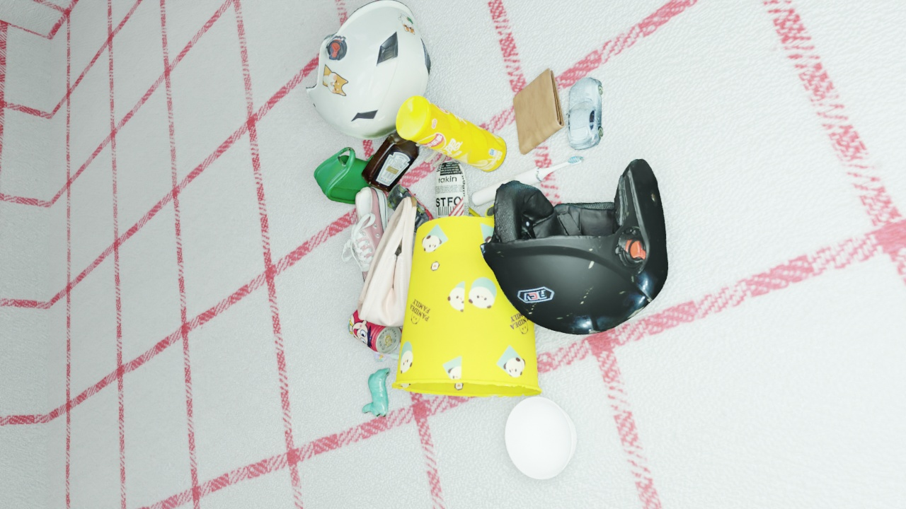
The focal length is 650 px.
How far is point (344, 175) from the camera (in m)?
1.30
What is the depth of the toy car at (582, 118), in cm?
104.2
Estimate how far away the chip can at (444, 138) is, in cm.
109.8
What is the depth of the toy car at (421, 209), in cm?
126.0
